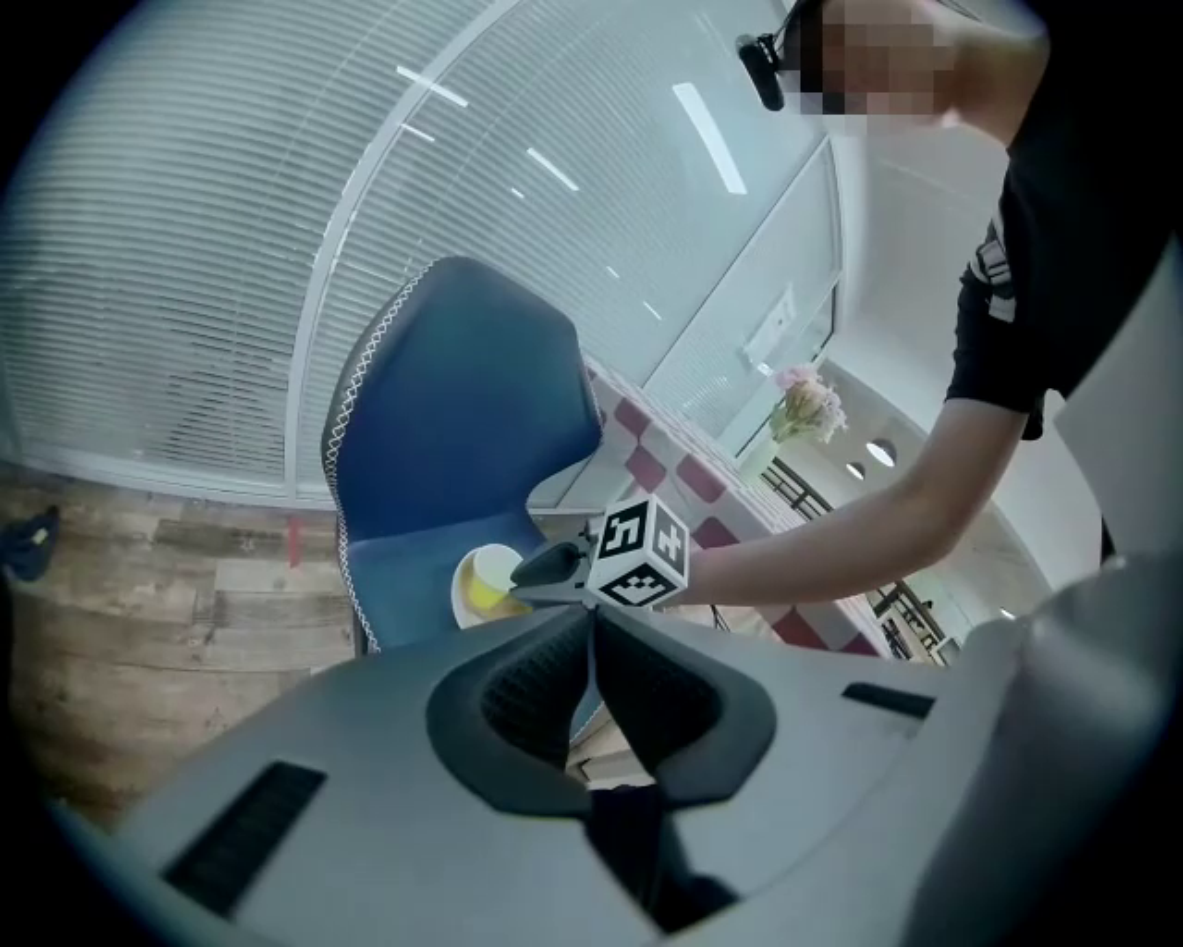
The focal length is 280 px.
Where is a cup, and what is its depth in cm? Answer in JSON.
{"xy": [494, 563], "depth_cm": 35.3}
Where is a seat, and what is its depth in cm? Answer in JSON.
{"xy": [463, 400], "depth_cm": 32.7}
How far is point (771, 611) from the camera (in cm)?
34.0
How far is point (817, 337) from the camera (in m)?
2.044
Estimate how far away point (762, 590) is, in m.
0.244
